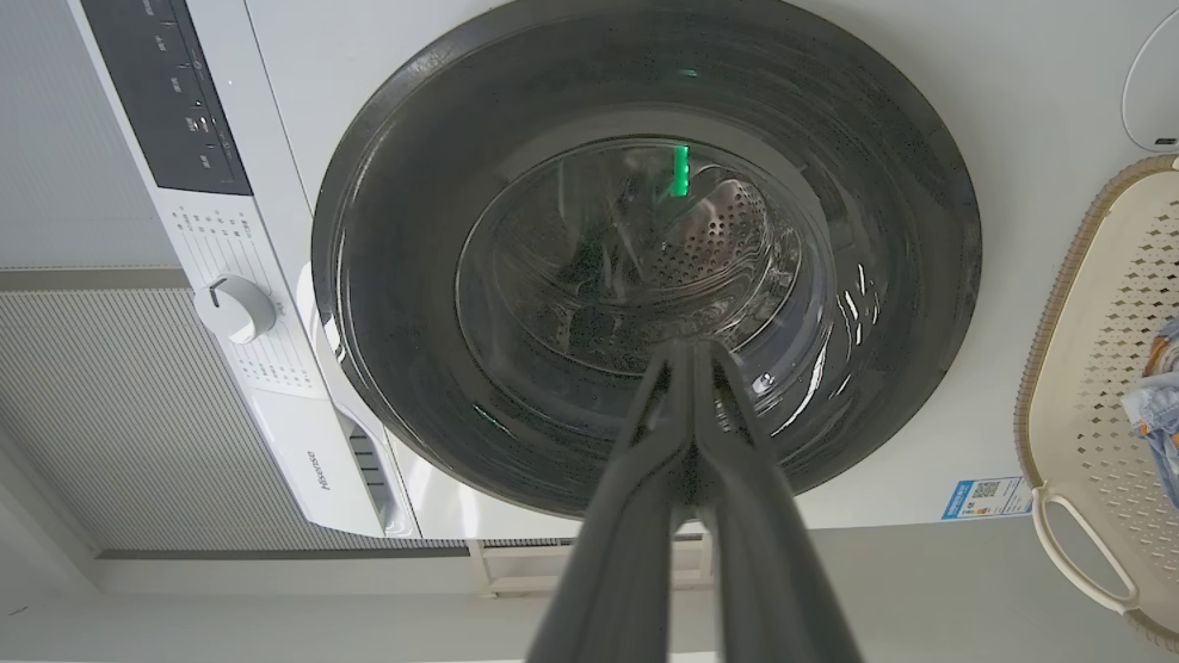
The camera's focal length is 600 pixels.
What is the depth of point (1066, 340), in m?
0.48
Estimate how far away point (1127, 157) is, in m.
0.43
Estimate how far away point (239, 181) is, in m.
0.41
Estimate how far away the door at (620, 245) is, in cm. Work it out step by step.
Physical size: about 45.6 cm
Edges: (315, 279), (976, 206)
Size in pixels = sqrt((976 - 315)^2 + (279 - 206)^2) = 665 px
Distance from the camera = focal length * physical size / size in pixels = 600 * 45.6 / 665 = 41.1 cm
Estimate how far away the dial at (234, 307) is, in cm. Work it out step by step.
Physical size: about 5.5 cm
Edges: (217, 277), (254, 340)
Size in pixels = sqrt((254 - 217)^2 + (340 - 277)^2) = 73 px
Distance from the camera = focal length * physical size / size in pixels = 600 * 5.5 / 73 = 45.2 cm
